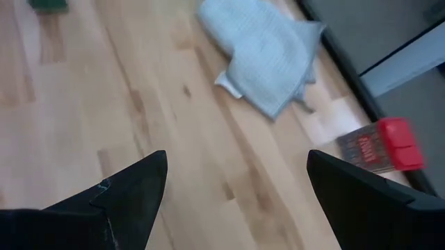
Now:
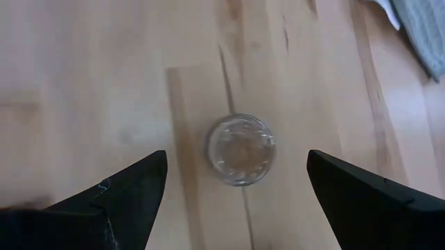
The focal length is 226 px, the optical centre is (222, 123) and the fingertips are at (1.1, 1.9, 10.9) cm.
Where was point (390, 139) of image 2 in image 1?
[256, 163]
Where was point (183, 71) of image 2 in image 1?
[110, 150]
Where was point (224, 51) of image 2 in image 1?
[135, 131]
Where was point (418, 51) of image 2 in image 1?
[257, 106]
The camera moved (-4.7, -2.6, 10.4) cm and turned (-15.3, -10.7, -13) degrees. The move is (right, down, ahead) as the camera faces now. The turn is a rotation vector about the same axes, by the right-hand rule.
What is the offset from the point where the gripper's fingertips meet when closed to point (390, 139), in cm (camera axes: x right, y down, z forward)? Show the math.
Match in image 1: (256, 163)
Lens distortion: small
Corrected for the turn = (256, 163) rotated by (15.3, 10.7, 13) degrees = (296, 115)
Parallax in x = 296 − 390 = -94 px
Pixels from centre = 296 − 222 = 74 px
Depth = (focal length × move right − pixels from centre × move ahead) ÷ parallax = (226 × (-4.7) − 74 × 10.4) ÷ (-94) = (-1062.2 − 769.6) ÷ (-94) = -1831.8 ÷ (-94) = 19.5 cm
Right of the camera ≈ 14.7 cm
Down from the camera ≈ 1.4 cm
Offset = (right, down, depth) − fingertips = (14.7, 1.4, 19.5) − (1.1, 1.9, 10.9) = (13.6, -0.5, 8.6) cm
Would the fingertips close on that exact spot? no
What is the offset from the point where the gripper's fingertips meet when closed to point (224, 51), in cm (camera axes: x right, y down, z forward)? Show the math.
Match in image 1: (135, 131)
Lens distortion: small
Corrected for the turn = (135, 131) rotated by (15.3, 10.7, 13) degrees = (186, 56)
Parallax in x = 186 − 224 = -38 px
Pixels from centre = 186 − 222 = -36 px
Depth = (focal length × move right − pixels from centre × move ahead) ÷ parallax = (226 × (-4.7) − (-36) × 10.4) ÷ (-38) = (-1062.2 − (-374.4)) ÷ (-38) = -687.8 ÷ (-38) = 18.1 cm
Right of the camera = (x − centre x) × depth ÷ focal length = (224 − 222) × 18.1 ÷ 226 = 0.2 cm
Down from the camera = (y − centre y) × depth ÷ focal length = (51 − 123) × 18.1 ÷ 226 = -5.8 cm
Offset = (right, down, depth) − fingertips = (0.2, -5.8, 18.1) − (1.1, 1.9, 10.9) = (-0.9, -7.7, 7.2) cm
Would the fingertips close on that exact spot? no
